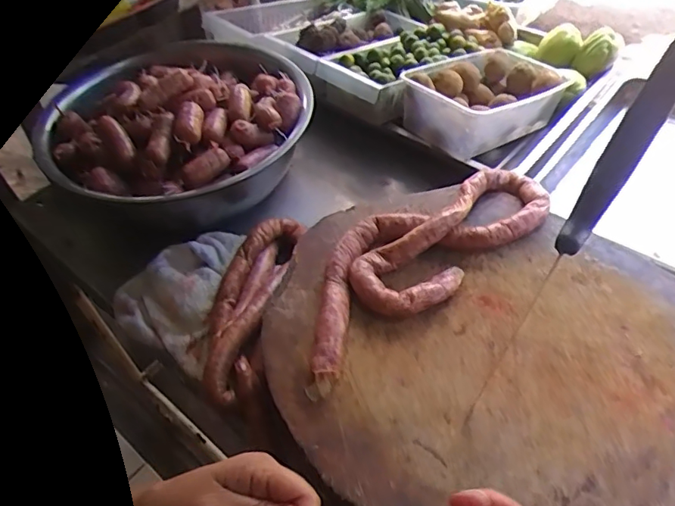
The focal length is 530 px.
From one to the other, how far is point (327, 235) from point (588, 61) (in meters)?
0.569

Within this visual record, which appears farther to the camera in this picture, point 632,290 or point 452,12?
point 452,12

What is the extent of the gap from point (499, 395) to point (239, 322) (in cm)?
27.8

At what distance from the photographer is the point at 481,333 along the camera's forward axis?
1.700 ft

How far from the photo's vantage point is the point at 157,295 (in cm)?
66.0

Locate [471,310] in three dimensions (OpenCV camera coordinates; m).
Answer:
(0.135, 0.058, 0.536)

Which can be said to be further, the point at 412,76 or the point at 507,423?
the point at 412,76

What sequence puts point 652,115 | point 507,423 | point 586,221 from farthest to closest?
point 507,423, point 586,221, point 652,115

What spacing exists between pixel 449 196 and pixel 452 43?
0.394 meters

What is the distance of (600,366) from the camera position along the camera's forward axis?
486mm

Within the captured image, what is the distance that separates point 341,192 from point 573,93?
0.391 metres

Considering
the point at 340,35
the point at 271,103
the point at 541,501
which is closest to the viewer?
the point at 541,501

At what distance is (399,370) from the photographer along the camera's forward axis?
491mm

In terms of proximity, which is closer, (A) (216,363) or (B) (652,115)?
(B) (652,115)

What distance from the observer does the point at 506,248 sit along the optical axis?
0.583 m

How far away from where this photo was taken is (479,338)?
20.26 inches

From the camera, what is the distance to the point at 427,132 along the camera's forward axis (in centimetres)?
79.5

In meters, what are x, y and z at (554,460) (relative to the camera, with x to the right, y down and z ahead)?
(0.177, 0.170, 0.434)

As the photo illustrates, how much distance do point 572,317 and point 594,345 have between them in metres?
0.033

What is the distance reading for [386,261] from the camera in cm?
56.1

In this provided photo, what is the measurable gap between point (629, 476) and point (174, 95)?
67.1 centimetres

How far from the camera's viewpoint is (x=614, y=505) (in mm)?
406

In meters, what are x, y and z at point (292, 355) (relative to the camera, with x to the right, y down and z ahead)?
(-0.043, 0.099, 0.513)
